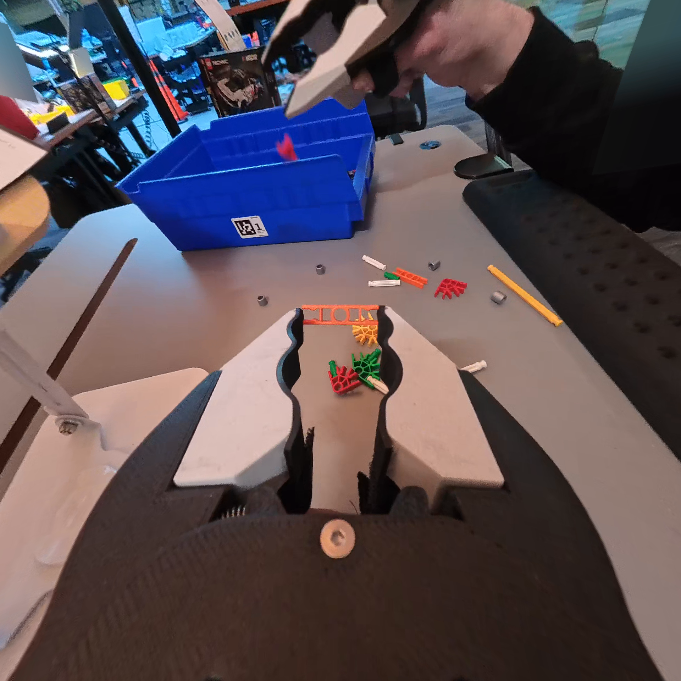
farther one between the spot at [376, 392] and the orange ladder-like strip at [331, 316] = orange ladder-like strip at [331, 316]
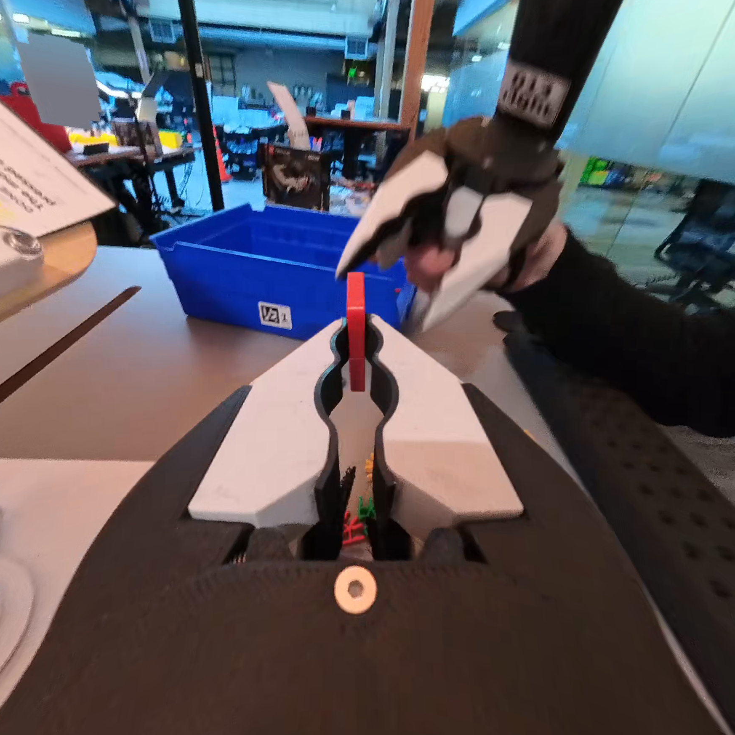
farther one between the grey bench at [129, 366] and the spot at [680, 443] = spot at [680, 443]
